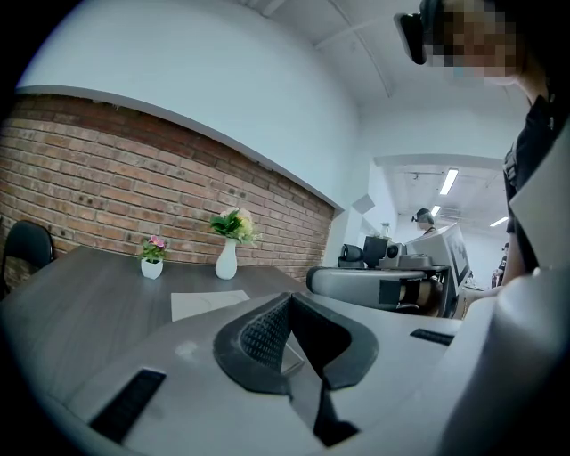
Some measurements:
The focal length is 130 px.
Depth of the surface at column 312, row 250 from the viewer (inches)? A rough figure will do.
52 inches.
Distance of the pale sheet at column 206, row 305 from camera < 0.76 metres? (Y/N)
Y.
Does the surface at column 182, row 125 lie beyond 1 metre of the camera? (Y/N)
N.
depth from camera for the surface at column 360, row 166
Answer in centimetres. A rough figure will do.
134 centimetres.
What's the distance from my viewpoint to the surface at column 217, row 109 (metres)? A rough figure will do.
0.47 metres.
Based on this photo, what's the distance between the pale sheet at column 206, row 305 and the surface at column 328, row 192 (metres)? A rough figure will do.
1.14 metres.
